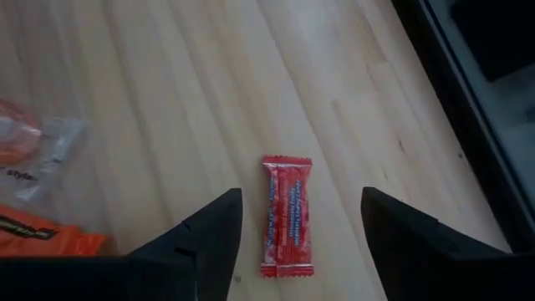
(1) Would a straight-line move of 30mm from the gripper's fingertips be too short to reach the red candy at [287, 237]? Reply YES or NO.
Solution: YES
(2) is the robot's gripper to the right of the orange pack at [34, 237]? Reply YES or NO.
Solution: YES
